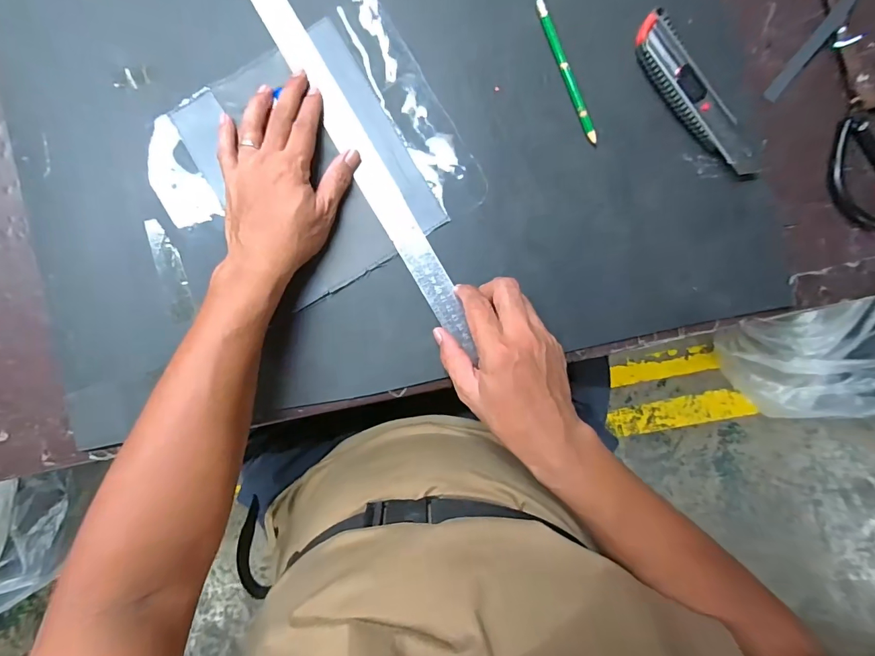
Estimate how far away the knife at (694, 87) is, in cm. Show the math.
Opposite edges: (644, 19), (751, 179)
Real size parallel to the image plane: about 16.9 cm
Size in the image = sqrt((751 - 644)^2 + (179 - 19)^2) = 192 px
Focal length: about 420 px
Distance = focal length * real size / size in the image = 420 * 16.9 / 192 = 37.0 cm
